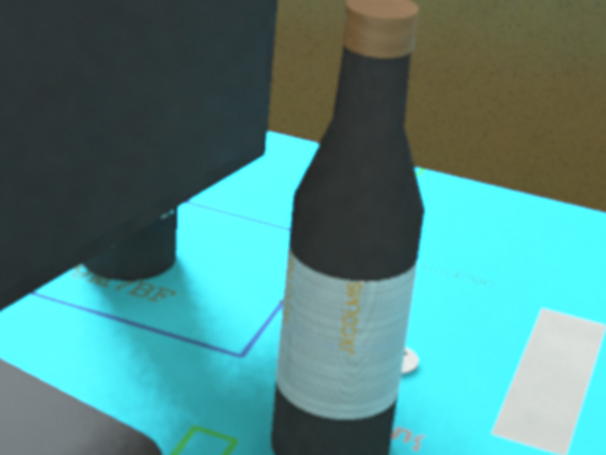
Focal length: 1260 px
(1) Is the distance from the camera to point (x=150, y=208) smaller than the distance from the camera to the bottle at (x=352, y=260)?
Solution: No
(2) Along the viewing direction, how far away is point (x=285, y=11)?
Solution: 1.102 metres
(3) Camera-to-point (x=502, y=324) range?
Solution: 0.740 metres
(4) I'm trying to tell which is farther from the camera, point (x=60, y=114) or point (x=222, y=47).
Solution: Point (x=222, y=47)
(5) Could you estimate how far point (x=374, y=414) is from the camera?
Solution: 0.591 metres
